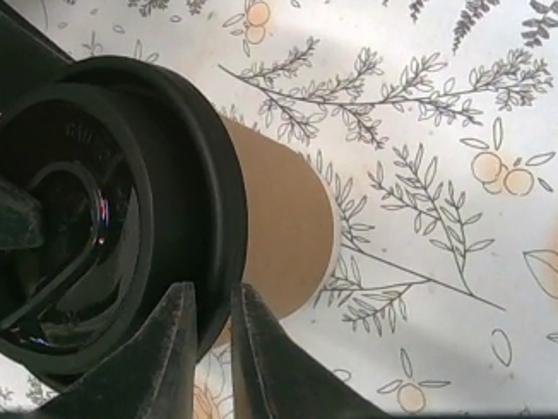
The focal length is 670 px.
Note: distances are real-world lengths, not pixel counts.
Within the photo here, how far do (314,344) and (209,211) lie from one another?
0.105 metres

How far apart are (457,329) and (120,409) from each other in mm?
155

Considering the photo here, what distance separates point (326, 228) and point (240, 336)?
11.5 centimetres

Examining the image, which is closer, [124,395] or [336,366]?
[124,395]

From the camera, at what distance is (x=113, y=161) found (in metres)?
0.152

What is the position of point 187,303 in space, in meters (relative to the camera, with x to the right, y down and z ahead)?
(-0.018, 0.018, 0.131)

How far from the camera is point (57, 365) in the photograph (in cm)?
15.5

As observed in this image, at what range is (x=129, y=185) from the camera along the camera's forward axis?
14.9 cm

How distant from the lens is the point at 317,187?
23.2 cm

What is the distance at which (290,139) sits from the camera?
0.813 feet

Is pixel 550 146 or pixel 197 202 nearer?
pixel 197 202

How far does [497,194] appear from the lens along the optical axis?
210 mm

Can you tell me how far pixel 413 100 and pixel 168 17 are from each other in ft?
0.378

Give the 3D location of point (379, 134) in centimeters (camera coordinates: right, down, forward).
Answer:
(3.3, -2.5, 23.1)

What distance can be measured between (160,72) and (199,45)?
0.396 feet

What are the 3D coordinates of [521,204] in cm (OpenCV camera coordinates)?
(7.2, -0.1, 20.7)

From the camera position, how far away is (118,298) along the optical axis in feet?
0.487

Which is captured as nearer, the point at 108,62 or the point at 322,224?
the point at 108,62

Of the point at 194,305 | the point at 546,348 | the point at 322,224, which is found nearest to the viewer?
the point at 194,305

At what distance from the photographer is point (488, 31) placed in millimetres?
215

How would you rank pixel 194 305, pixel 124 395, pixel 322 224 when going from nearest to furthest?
pixel 124 395 → pixel 194 305 → pixel 322 224

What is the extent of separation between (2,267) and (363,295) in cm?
11.8

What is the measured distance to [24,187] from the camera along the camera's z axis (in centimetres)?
16.6
